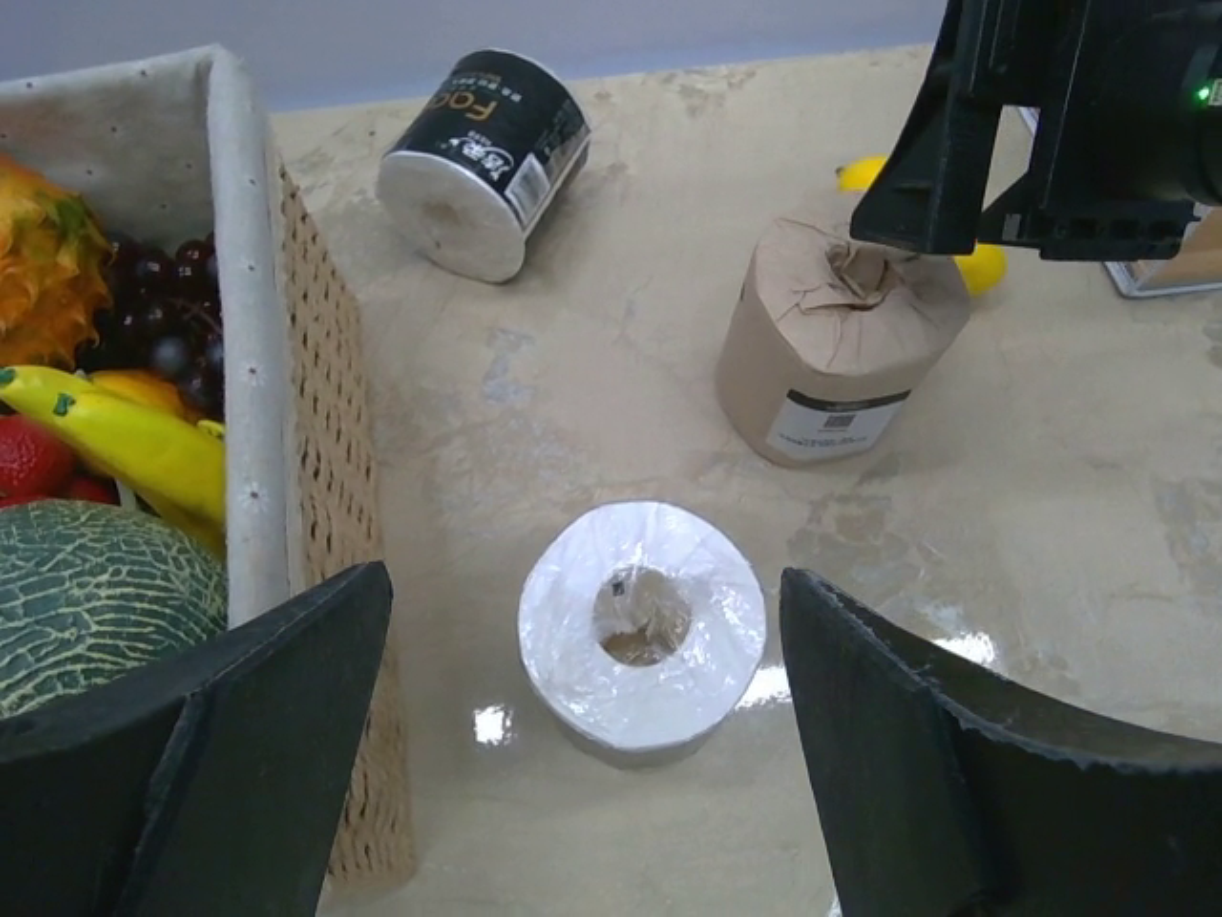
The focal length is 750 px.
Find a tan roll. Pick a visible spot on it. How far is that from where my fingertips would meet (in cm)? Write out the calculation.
Where the fingertips would meet: pixel (581, 587), depth ≈ 14.8 cm
Tan roll: pixel (842, 323), depth ≈ 34.5 cm
Ahead = object depth - fingertip depth = 34.5 - 14.8 = 19.7 cm
Right of the fingertips ≈ 11.0 cm
Down from the fingertips ≈ -9.0 cm
Total distance = √(ahead² + right² + down²) = √(19.7² + 11.0² + (-9.0)²) = 24.3 cm
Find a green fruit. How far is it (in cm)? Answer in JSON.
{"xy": [107, 591], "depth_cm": 20.7}
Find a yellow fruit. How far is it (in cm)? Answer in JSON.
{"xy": [52, 243], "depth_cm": 31.7}
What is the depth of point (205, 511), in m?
0.26
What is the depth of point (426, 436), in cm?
44.9
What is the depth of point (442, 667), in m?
0.39
